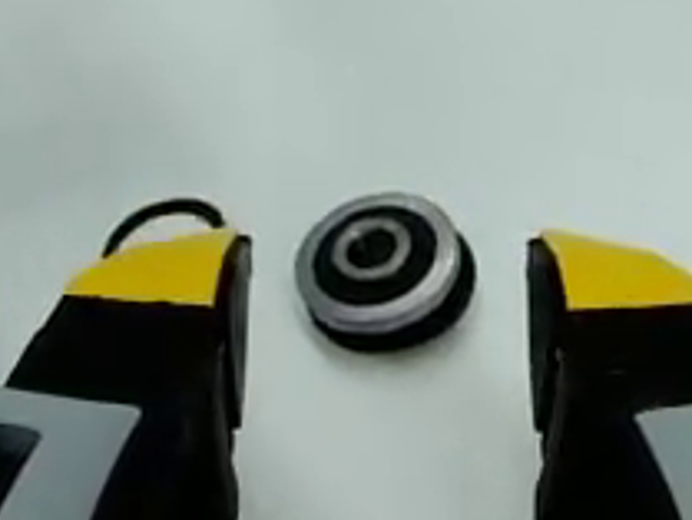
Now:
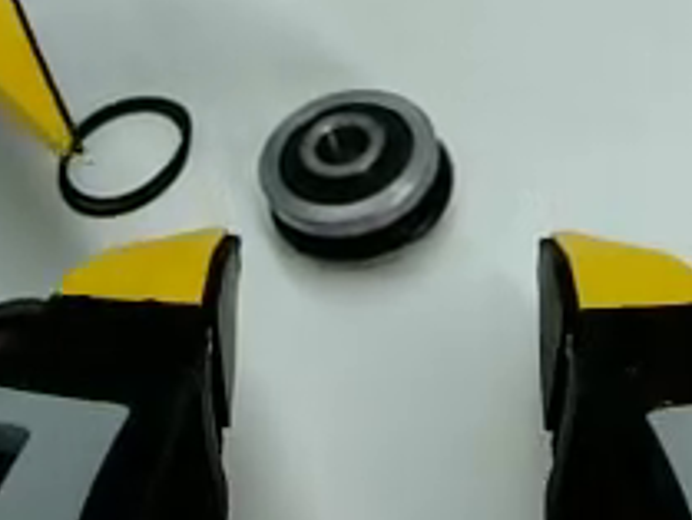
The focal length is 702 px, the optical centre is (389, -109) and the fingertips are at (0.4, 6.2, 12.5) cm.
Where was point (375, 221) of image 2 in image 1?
[403, 319]
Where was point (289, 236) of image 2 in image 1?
[322, 329]
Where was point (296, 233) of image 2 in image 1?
[328, 328]
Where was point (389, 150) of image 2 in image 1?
[415, 254]
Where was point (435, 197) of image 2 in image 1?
[458, 293]
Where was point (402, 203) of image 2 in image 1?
[428, 302]
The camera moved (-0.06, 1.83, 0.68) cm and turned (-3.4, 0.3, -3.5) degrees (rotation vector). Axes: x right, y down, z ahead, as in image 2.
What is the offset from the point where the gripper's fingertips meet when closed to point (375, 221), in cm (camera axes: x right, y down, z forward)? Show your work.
Same point in image 1: (403, 319)
Lens distortion: too large to triangulate
Depth ≈ 13.7 cm
Right of the camera ≈ -0.3 cm
Down from the camera ≈ 7.0 cm
From the fingertips = (right, down, depth) - fingertips = (-0.3, 7.0, 13.7) - (0.4, 6.2, 12.5) = (-0.7, 0.8, 1.2) cm
Is that point where the fingertips would close? maybe
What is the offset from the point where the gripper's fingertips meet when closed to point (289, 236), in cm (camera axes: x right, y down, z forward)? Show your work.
Same point in image 1: (322, 329)
Lens distortion: too large to triangulate
Depth ≈ 14.7 cm
Right of the camera ≈ -2.3 cm
Down from the camera ≈ 8.0 cm
From the fingertips = (right, down, depth) - fingertips = (-2.3, 8.0, 14.7) - (0.4, 6.2, 12.5) = (-2.7, 1.8, 2.2) cm
Is that point where the fingertips would close? no
